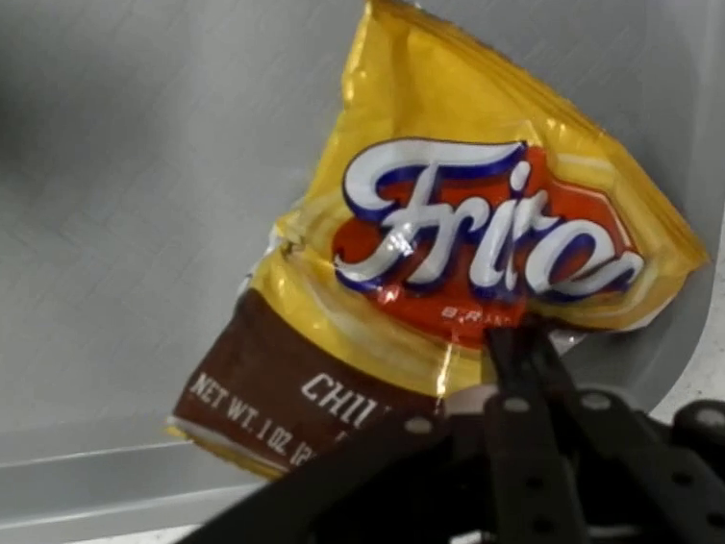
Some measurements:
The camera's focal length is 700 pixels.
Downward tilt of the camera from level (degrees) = 67
